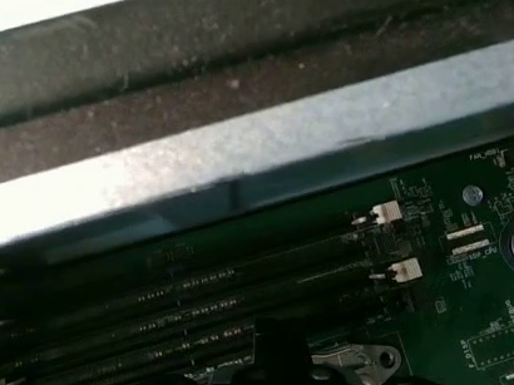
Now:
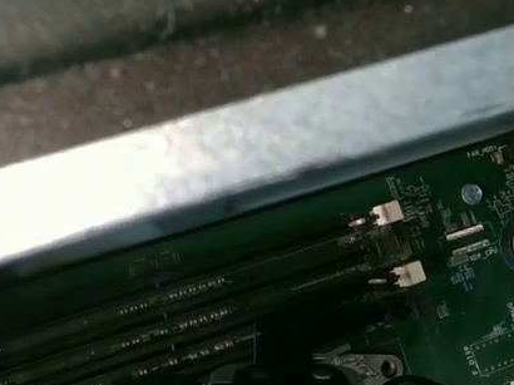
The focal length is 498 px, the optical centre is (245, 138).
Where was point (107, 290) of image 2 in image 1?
[126, 278]
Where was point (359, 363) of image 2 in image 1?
[358, 352]
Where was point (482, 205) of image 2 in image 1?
[482, 205]
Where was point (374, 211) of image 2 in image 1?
[374, 210]
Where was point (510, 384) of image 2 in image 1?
[506, 378]
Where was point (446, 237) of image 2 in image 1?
[447, 236]
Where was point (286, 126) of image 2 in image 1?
[206, 151]
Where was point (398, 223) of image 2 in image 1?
[399, 222]
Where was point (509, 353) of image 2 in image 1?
[506, 348]
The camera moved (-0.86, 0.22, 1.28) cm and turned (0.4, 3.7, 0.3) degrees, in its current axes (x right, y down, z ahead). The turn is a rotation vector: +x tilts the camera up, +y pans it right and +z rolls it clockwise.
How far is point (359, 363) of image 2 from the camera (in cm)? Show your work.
In image 1: (358, 352)
Lens distortion: small
Without the rotation = (358, 352) rotated by (-0.4, -3.7, -0.3) degrees = (326, 353)
Parallax in x = 326 − 359 = -33 px
Pixels from centre = 326 − 245 = 81 px
Depth = (focal length × move right − pixels from centre × move ahead) ÷ parallax = (498 × (-0.86) − 81 × 1.28) ÷ (-33) = (-428.28 − 103.68) ÷ (-33) = -531.96 ÷ (-33) = 16.1 cm
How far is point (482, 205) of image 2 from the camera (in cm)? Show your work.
In image 1: (482, 205)
Lens distortion: small
Without the rotation = (482, 205) rotated by (-0.4, -3.7, -0.3) degrees = (444, 205)
Parallax in x = 444 − 482 = -38 px
Pixels from centre = 444 − 245 = 199 px
Depth = (focal length × move right − pixels from centre × move ahead) ÷ parallax = (498 × (-0.86) − 199 × 1.28) ÷ (-38) = (-428.28 − 254.72) ÷ (-38) = -683 ÷ (-38) = 18.0 cm
